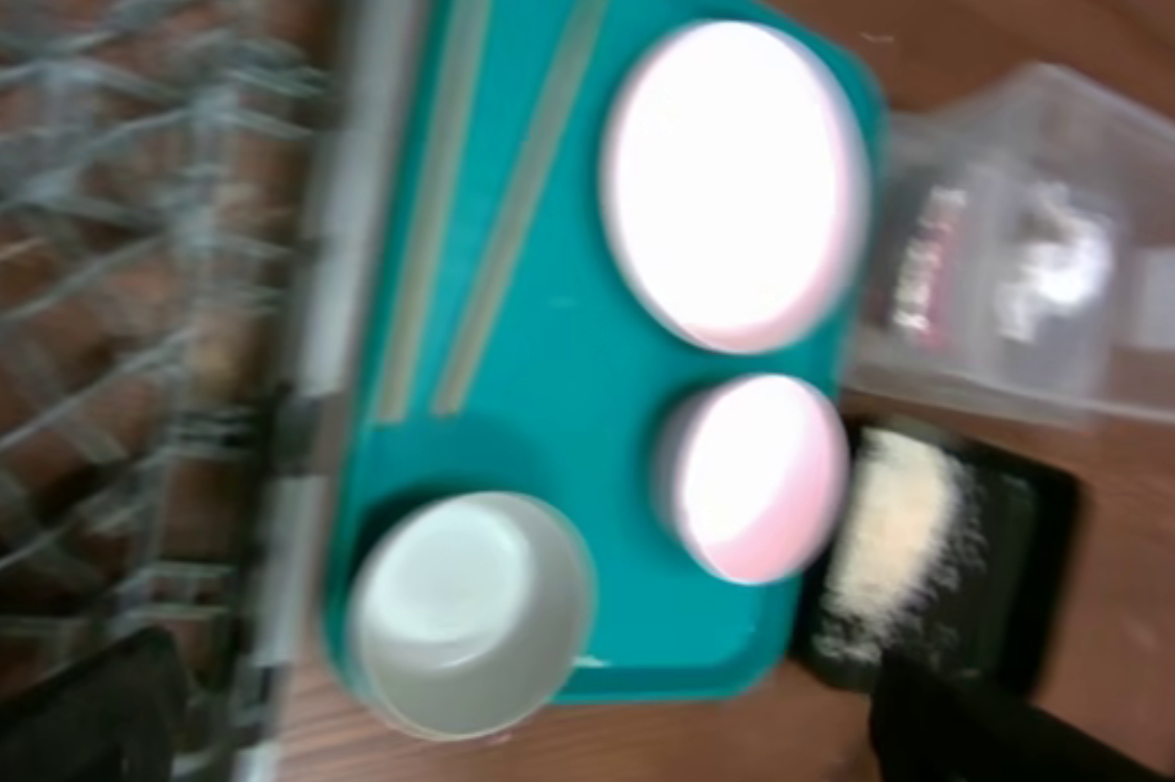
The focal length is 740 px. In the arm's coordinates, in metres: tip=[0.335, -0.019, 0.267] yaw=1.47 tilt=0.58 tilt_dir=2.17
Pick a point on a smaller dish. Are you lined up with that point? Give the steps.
Smaller dish: pixel (471, 610)
Spot straight below the gripper: (294, 456)
Offset right in the image: about 0.103 m
Offset up in the image: about -0.102 m
Image right, in the arm's axes = (cos(yaw), sin(yaw)) = (cos(1.47), sin(1.47)) = (0.101, 0.995)
Image up, in the arm's axes = (-sin(yaw), cos(yaw)) = (-0.995, 0.101)
Move = offset right * image right + offset up * image up = 0.103 * (0.101, 0.995) + (-0.102) * (-0.995, 0.101) = (0.112, 0.092) m
Goal = tip + move = (0.335, -0.019) + (0.112, 0.092) = (0.447, 0.073) m
Length of the move = sqrt(0.112^2 + 0.092^2) = 0.145 m
Lined up (within 0.02 m)? 0.145 >= 0.02, so no
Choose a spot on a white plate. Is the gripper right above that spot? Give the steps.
White plate: pixel (735, 157)
Spot straight below the gripper: (294, 456)
Offset right in the image: about 0.267 m
Offset up in the image: about 0.149 m
Image right, in the arm's axes = (cos(yaw), sin(yaw)) = (cos(1.47), sin(1.47)) = (0.101, 0.995)
Image up, in the arm's axes = (-sin(yaw), cos(yaw)) = (-0.995, 0.101)
Move = offset right * image right + offset up * image up = 0.267 * (0.101, 0.995) + 0.149 * (-0.995, 0.101) = (-0.121, 0.281) m
Goal = tip + move = (0.335, -0.019) + (-0.121, 0.281) = (0.214, 0.262) m
Length of the move = sqrt((-0.121)^2 + 0.281^2) = 0.306 m
Lined up (within 0.02 m)? 0.306 >= 0.02, so no
